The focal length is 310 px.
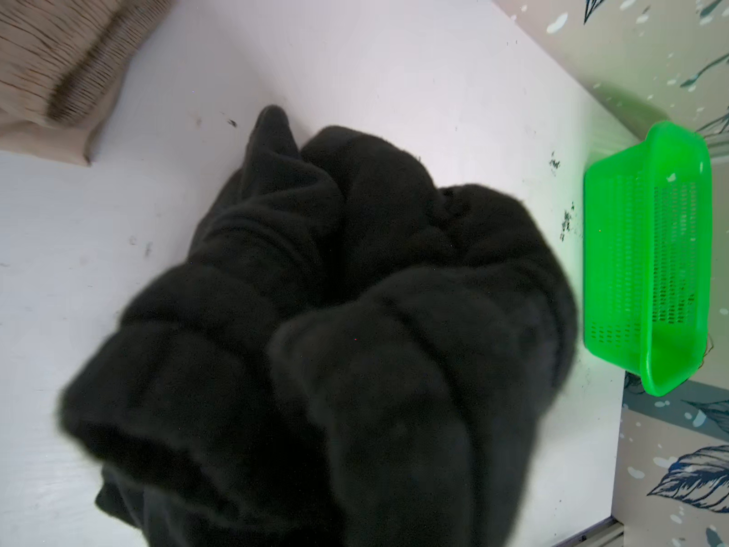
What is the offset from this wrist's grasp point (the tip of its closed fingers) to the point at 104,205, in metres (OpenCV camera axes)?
(-0.169, -0.091, 0.104)

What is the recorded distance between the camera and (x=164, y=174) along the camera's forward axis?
0.706ft

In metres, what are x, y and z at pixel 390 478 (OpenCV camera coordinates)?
(0.005, 0.040, 0.065)

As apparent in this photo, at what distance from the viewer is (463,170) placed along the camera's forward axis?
0.372 meters

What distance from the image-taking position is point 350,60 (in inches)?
11.28

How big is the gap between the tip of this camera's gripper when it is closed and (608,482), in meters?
0.772

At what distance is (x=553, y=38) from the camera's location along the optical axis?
44.5 centimetres

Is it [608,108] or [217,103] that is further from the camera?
[608,108]

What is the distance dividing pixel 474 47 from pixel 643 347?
17.25 inches

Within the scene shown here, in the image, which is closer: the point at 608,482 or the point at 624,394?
the point at 608,482

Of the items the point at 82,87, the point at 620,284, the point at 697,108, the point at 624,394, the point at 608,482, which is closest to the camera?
the point at 82,87

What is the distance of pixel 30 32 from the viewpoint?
0.495 ft

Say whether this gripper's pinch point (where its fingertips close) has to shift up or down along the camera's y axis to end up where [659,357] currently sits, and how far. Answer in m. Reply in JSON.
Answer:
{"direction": "down", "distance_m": 0.089}

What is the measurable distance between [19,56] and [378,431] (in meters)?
0.235

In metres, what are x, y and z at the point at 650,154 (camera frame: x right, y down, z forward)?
(0.388, -0.151, 0.421)

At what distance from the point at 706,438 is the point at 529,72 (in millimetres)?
679

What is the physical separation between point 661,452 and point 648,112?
0.609m

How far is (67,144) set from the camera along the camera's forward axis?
17.6 cm

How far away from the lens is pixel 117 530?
21.2 cm

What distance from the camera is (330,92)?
278 mm

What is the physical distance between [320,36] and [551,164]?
38.1 cm

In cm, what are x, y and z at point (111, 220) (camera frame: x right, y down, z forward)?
(-16.9, -3.3, 20.2)

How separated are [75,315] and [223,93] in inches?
7.00

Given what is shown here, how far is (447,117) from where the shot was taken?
354 millimetres

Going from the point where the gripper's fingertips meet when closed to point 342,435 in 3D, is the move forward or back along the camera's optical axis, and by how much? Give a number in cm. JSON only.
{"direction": "back", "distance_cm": 2.6}

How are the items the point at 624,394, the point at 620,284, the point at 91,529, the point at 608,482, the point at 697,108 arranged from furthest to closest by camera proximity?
the point at 624,394, the point at 608,482, the point at 697,108, the point at 620,284, the point at 91,529

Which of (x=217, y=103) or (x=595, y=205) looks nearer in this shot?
(x=217, y=103)
